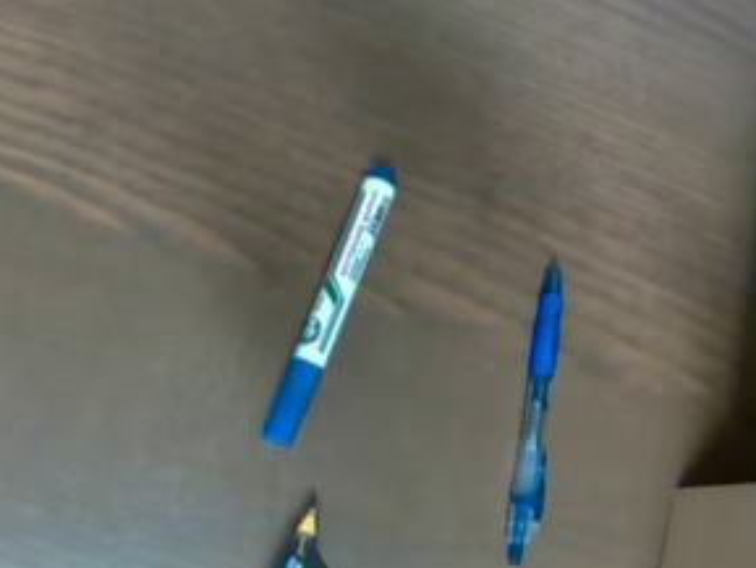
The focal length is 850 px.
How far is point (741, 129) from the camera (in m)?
0.44
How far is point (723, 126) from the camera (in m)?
0.44
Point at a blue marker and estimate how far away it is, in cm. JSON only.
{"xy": [359, 239], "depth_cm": 39.2}
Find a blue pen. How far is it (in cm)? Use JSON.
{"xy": [527, 496], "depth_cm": 39.6}
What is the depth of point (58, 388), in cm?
37.6
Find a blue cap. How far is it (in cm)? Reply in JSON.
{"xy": [289, 412], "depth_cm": 37.9}
